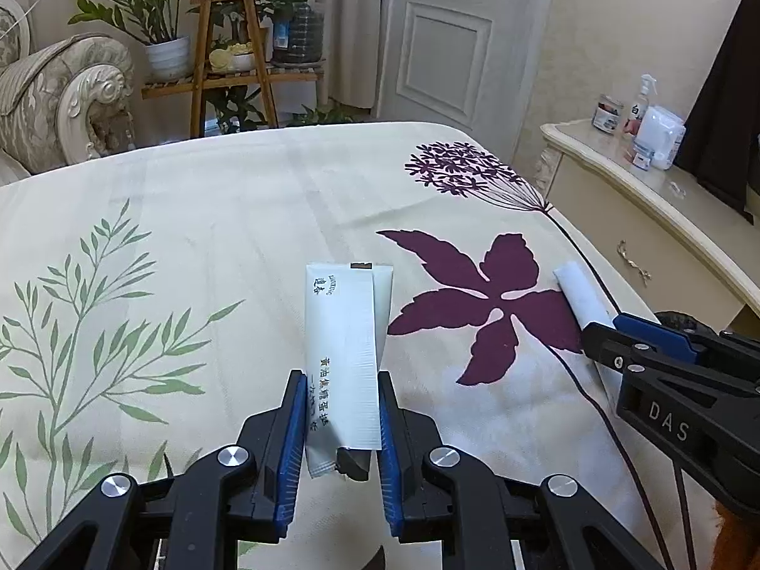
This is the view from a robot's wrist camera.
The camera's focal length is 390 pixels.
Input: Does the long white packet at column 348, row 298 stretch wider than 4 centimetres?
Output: No.
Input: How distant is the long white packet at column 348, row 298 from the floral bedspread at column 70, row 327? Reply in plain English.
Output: The segment joining the floral bedspread at column 70, row 327 and the long white packet at column 348, row 298 has a length of 15.6 centimetres.
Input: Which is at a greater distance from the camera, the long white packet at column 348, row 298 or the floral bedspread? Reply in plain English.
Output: Between the long white packet at column 348, row 298 and the floral bedspread, the one lying at greater depth is the floral bedspread.
